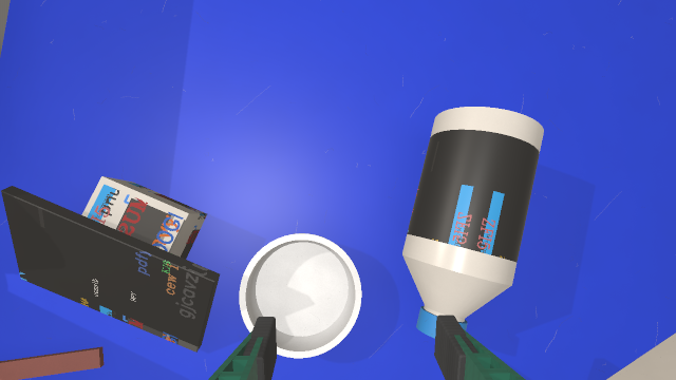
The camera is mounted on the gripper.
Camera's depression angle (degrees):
84 deg
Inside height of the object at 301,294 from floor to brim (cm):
2 cm
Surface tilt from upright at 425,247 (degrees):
33 deg
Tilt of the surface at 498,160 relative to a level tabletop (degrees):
6 deg
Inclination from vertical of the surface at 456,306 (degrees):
52 deg
